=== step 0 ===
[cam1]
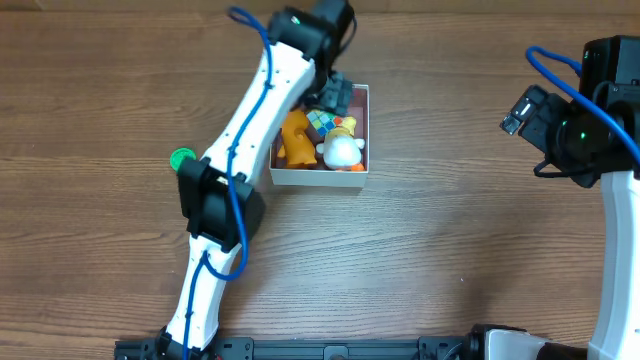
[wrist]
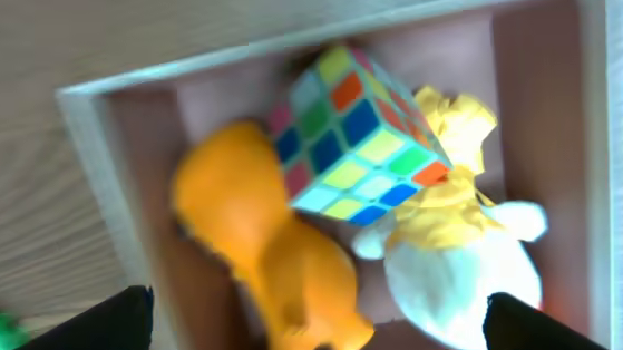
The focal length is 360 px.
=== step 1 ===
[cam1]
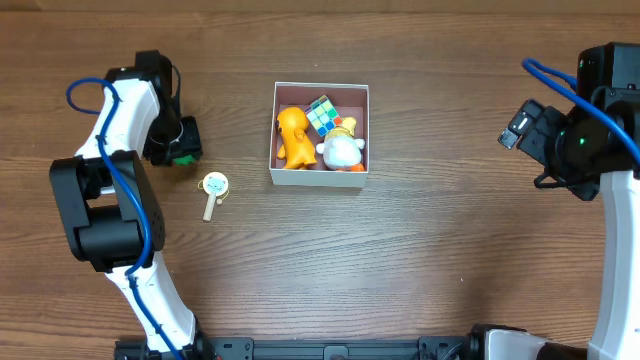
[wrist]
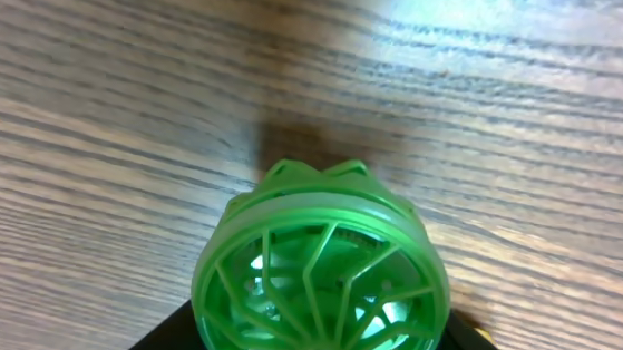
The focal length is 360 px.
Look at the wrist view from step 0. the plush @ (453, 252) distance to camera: 16.7 cm
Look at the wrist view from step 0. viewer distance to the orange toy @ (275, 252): 17.8 cm
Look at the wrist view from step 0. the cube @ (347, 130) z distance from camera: 14.0 cm
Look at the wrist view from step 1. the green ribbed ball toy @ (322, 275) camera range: 7.3 cm
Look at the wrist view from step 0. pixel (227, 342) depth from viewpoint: 21.9 cm
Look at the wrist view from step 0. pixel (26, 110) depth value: 22.8 cm
